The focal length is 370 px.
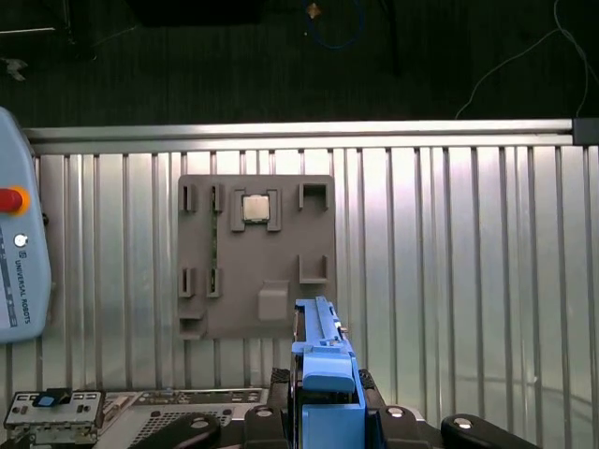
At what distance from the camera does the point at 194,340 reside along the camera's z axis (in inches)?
19.42

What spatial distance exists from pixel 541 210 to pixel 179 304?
0.509m

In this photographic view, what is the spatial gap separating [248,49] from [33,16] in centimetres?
74.7

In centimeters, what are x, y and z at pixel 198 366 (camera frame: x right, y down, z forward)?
(-13.5, 18.4, 49.3)

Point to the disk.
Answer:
(320, 360)

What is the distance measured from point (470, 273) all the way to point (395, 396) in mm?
196

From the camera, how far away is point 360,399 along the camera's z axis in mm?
120

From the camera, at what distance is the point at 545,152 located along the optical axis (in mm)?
511

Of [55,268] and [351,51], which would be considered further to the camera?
[351,51]

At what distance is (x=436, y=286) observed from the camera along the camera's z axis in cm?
50.4

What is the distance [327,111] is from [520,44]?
2.518ft

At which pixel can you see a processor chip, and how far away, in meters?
(255, 208), 0.478 meters

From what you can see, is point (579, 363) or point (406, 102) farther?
point (406, 102)

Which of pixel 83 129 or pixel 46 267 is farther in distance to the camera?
pixel 83 129

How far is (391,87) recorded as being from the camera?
52.19 inches

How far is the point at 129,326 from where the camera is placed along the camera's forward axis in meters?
0.491

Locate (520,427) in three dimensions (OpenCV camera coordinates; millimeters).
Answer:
(306, 274, 506)

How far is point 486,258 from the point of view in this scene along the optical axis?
507 millimetres

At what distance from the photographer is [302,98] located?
1.314m

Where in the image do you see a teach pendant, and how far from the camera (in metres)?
(14, 271), 0.453 metres
